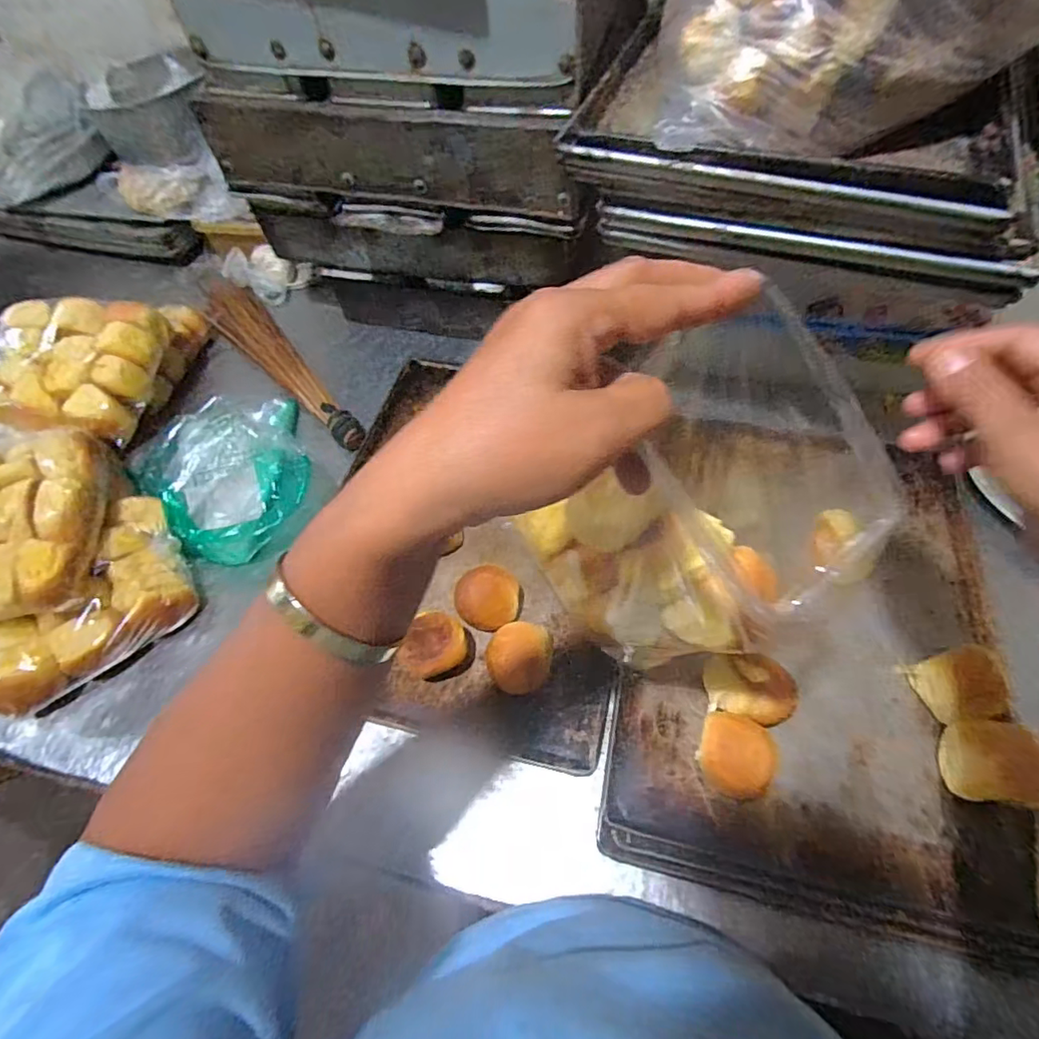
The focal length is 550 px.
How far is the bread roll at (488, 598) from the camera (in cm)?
53.0
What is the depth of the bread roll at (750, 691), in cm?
46.6
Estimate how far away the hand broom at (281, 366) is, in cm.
71.1
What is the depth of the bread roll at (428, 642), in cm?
50.1
